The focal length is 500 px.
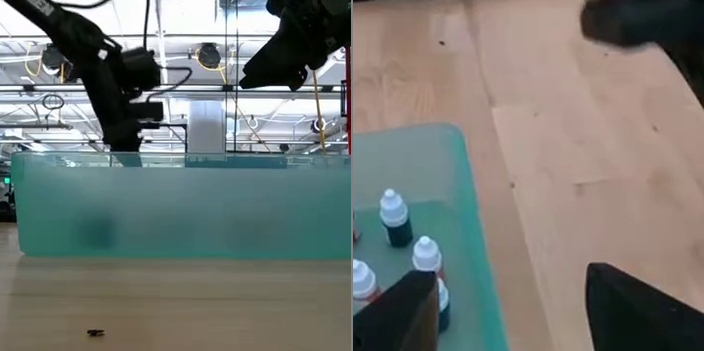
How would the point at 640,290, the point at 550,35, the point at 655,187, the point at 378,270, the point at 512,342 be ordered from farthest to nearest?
1. the point at 550,35
2. the point at 655,187
3. the point at 378,270
4. the point at 512,342
5. the point at 640,290

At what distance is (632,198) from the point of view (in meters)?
0.381

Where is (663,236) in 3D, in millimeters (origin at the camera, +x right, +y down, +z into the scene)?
(93, 43, 359)

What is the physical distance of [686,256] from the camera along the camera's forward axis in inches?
13.73

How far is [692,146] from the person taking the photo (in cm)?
42.4

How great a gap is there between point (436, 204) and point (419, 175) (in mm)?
28

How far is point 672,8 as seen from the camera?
25.2 cm

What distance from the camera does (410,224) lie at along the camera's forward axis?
13.05 inches

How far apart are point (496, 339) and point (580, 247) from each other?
0.090 m

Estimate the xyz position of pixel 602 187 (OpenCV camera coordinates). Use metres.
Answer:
(0.054, 0.010, 0.386)

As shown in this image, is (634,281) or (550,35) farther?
(550,35)

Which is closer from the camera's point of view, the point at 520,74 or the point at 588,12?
the point at 588,12

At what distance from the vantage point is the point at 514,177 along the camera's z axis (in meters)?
0.388

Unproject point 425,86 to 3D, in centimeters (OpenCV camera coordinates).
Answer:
(-9.7, -8.3, 45.5)

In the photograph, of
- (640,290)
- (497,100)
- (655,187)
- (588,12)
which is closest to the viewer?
(640,290)

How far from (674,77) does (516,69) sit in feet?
0.486

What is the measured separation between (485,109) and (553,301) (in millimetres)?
192

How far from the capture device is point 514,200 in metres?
0.372

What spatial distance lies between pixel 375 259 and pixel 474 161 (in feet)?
0.378

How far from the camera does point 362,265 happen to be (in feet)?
0.917

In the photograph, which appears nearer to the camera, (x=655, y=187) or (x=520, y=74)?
(x=655, y=187)

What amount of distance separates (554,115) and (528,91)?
4.0 cm

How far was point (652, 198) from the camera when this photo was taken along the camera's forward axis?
38.2 cm
